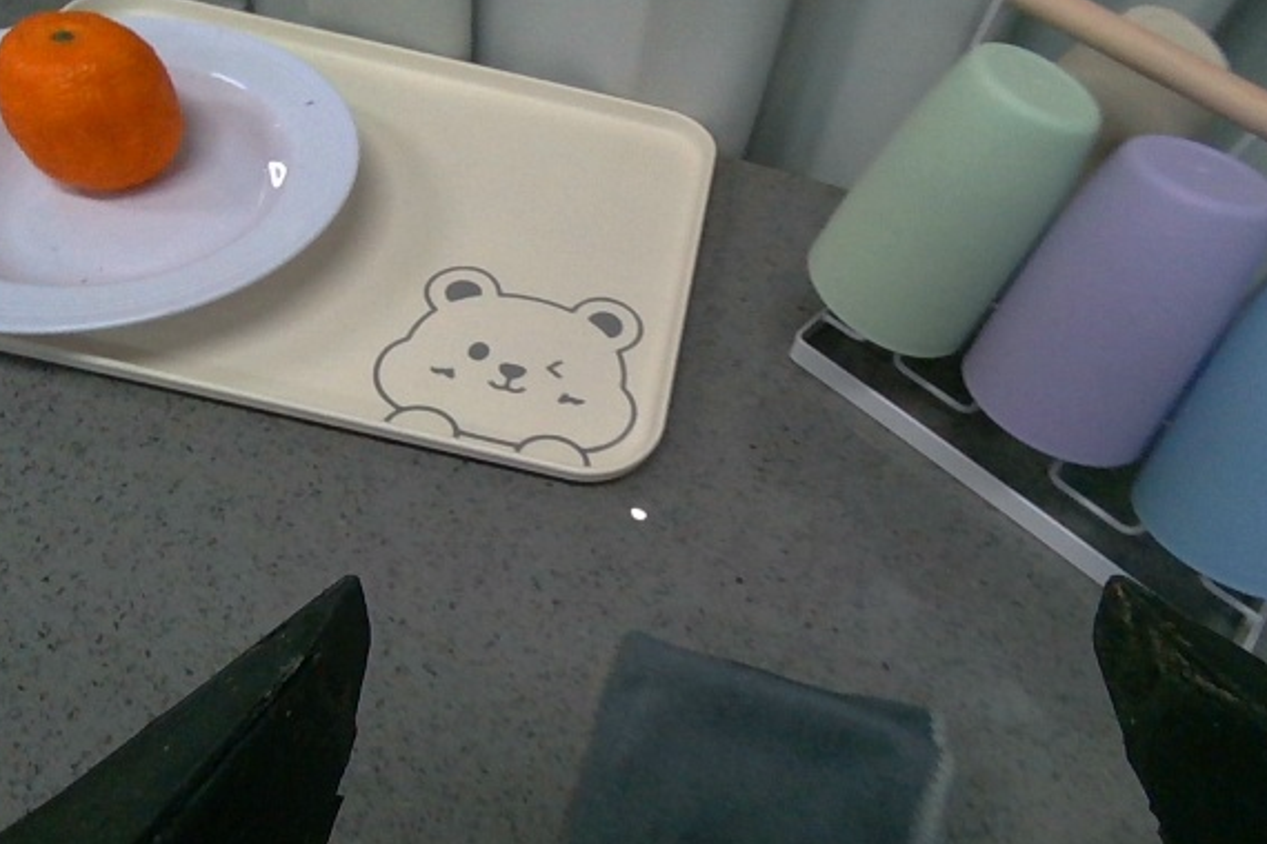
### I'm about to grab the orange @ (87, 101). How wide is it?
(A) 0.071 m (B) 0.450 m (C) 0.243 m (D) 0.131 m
A

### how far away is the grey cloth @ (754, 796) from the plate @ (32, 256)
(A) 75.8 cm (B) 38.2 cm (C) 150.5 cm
B

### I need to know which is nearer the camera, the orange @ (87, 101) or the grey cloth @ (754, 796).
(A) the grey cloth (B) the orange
A

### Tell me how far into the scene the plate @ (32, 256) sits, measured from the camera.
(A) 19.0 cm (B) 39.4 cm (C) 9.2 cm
B

